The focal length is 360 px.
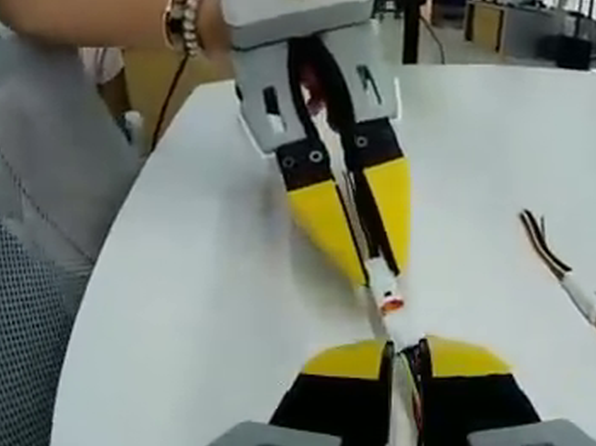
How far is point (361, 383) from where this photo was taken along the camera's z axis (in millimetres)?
84

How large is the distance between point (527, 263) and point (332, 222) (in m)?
0.118

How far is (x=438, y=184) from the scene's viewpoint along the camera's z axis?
0.247 m

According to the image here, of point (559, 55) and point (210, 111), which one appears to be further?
point (559, 55)

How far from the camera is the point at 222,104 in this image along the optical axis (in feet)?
1.450

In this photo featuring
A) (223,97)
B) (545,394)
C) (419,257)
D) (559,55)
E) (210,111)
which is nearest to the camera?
(545,394)

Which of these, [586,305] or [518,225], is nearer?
[586,305]

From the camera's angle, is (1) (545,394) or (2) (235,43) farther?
(2) (235,43)

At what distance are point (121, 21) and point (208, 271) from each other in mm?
205

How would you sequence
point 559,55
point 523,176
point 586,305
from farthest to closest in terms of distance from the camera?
1. point 559,55
2. point 523,176
3. point 586,305

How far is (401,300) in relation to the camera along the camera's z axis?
0.464ft

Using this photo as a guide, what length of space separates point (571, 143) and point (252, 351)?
347 millimetres

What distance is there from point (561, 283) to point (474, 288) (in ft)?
0.170

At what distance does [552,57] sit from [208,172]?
4.856 meters

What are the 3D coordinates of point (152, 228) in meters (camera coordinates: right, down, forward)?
(-0.105, 0.006, 0.243)

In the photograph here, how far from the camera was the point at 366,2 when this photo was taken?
0.490 ft

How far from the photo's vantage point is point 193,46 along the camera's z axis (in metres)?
0.212

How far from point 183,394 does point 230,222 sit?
4.81 inches

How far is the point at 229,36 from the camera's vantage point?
162 millimetres

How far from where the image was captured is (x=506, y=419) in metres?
0.058

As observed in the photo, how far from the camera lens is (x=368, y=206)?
15.7 centimetres

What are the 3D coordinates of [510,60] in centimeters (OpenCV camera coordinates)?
(243.9, -194.3, 340.3)

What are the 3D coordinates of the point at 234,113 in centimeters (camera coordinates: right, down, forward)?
(-8.0, -12.6, 41.0)
